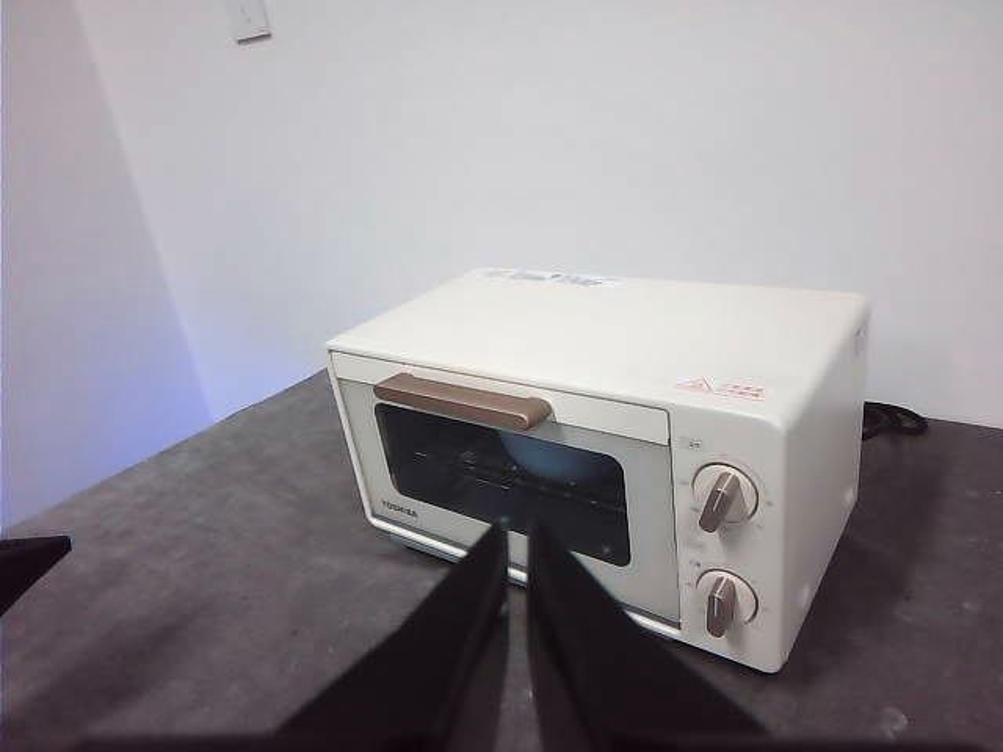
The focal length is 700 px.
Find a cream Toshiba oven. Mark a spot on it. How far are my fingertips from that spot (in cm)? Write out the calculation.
Where the fingertips would meet: pixel (519, 543), depth ~ 12.3 cm
Cream Toshiba oven: pixel (669, 422), depth ~ 40.2 cm
Ahead = object depth - fingertip depth = 40.2 - 12.3 = 27.9 cm
Right of the fingertips ~ 8.8 cm
Down from the fingertips ~ -0.2 cm
Distance = sqrt(ahead**2 + right**2 + down**2) = sqrt(27.9**2 + 8.8**2 + (-0.2)**2) = 29.3 cm
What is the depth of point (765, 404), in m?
0.38
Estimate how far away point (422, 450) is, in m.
0.57
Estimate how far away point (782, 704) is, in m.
0.45
